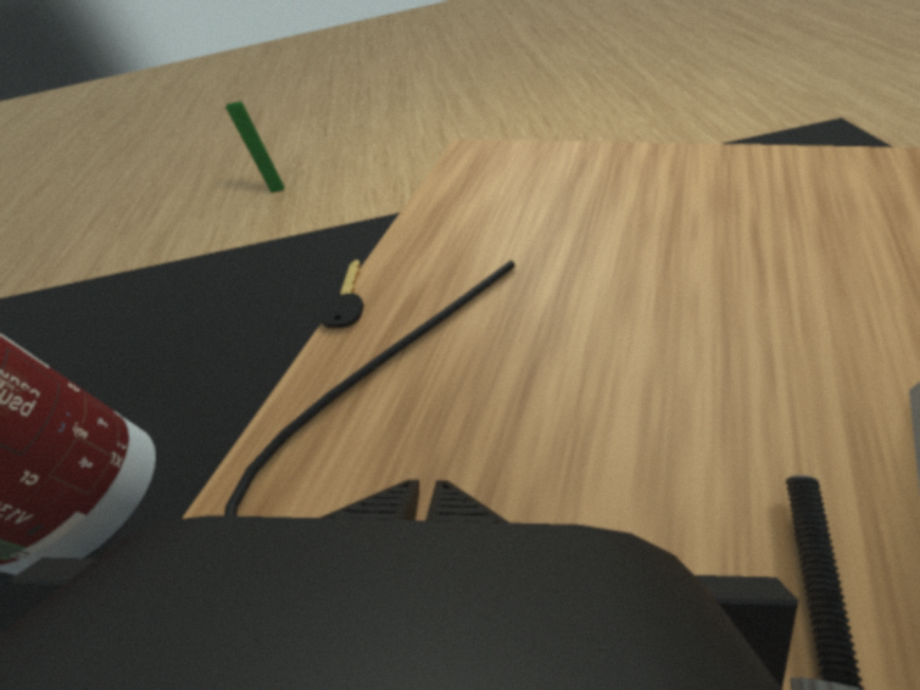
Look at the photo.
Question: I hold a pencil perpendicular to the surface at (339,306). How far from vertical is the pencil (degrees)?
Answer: 0°

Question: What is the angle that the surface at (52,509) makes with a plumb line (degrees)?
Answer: 0°

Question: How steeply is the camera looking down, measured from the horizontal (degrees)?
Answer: 50°

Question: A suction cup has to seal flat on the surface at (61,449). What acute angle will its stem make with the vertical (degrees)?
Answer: 90°

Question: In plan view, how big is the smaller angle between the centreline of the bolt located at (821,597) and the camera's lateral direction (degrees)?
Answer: 74°

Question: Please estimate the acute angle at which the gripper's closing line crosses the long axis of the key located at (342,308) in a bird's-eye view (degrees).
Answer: 88°

